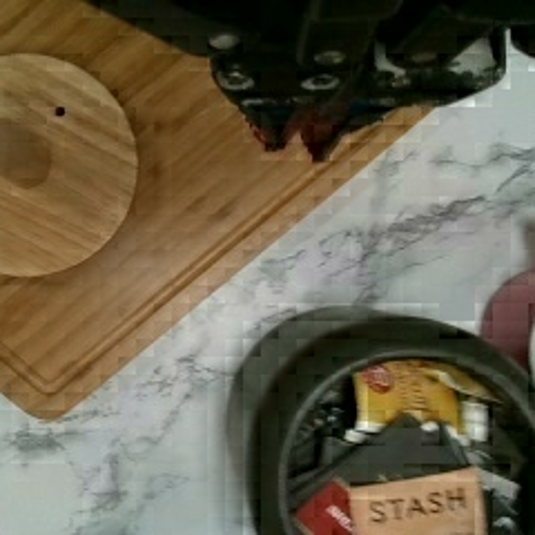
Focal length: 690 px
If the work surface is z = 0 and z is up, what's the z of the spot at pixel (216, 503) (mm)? 0 mm
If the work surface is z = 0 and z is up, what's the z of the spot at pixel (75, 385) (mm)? 19 mm
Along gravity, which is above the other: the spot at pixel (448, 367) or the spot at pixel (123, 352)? the spot at pixel (448, 367)
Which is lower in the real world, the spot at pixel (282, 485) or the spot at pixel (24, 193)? the spot at pixel (24, 193)
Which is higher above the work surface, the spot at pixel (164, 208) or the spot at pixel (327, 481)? the spot at pixel (327, 481)
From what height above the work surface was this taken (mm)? 482 mm
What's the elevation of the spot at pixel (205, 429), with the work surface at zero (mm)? 0 mm
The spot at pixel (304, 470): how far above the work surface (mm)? 123 mm
